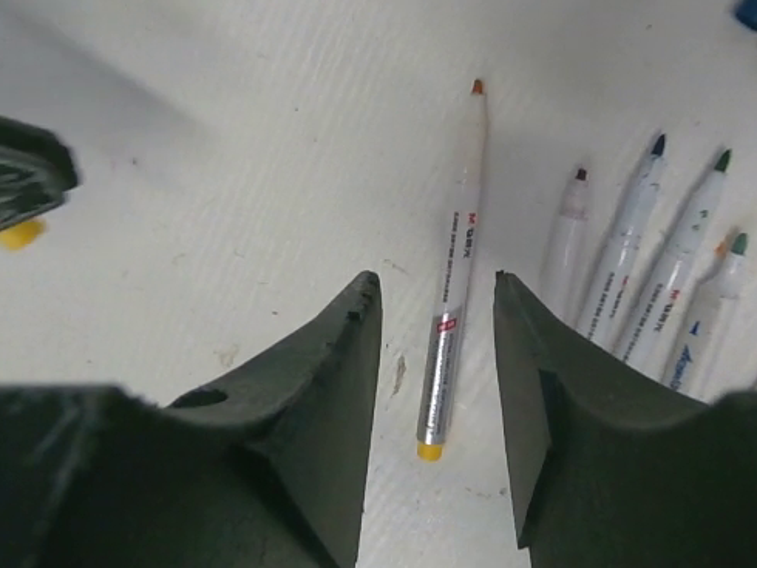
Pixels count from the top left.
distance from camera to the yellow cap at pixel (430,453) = 21.8 centimeters
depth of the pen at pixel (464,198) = 20.4 centimeters
